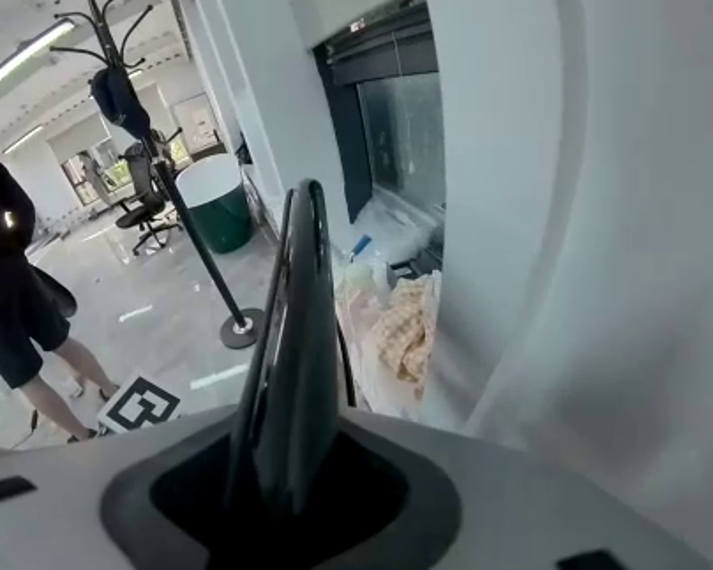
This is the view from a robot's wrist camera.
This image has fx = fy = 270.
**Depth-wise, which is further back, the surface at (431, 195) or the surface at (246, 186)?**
surface at (246, 186)

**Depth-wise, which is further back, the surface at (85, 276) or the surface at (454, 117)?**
surface at (85, 276)

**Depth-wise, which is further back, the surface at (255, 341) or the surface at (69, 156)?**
surface at (69, 156)

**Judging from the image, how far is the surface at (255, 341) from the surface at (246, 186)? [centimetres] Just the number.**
167

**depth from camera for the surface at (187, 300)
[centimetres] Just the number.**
167

